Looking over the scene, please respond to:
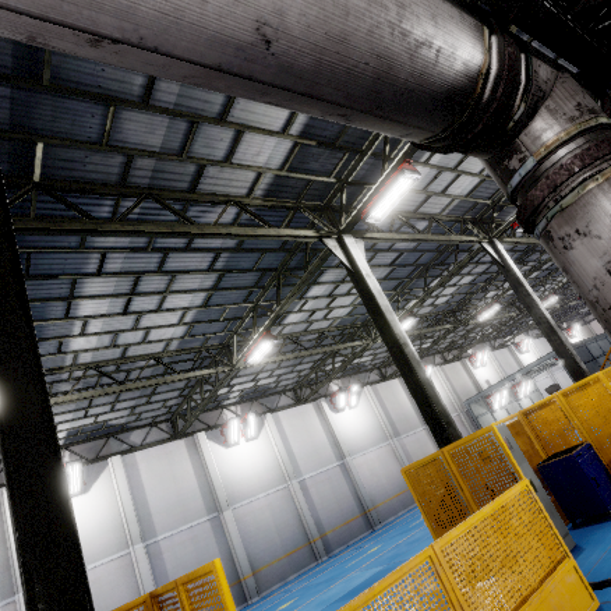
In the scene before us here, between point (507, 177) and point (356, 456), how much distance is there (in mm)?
26593

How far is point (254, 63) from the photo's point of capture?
113 centimetres

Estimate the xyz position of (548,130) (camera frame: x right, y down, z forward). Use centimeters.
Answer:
(99, -71, 178)

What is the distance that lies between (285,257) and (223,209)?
3905mm

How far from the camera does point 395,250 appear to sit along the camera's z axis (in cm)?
1636

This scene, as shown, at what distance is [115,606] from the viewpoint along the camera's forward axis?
17.4 m

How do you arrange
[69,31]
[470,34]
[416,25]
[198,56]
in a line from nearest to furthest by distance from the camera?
1. [69,31]
2. [198,56]
3. [416,25]
4. [470,34]

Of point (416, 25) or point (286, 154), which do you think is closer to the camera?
point (416, 25)

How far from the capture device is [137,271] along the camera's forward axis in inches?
455

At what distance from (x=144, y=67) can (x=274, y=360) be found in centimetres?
1723

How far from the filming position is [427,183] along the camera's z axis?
13.4 meters

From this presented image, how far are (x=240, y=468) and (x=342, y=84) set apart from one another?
23608 mm

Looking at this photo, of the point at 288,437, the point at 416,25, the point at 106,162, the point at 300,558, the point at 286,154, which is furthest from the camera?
the point at 288,437

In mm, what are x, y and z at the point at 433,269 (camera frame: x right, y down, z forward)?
(5776, -1579, 19748)

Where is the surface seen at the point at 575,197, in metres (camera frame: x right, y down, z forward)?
(1.06, -0.42, 1.70)

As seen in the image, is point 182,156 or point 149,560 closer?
point 182,156

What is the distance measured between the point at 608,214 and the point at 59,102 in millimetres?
7957

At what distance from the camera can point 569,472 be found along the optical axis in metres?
7.78

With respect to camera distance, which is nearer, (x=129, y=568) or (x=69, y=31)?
(x=69, y=31)

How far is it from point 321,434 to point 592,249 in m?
25.9

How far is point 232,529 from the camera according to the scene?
68.1ft

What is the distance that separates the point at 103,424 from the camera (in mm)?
19588

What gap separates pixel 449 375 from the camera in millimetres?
35278
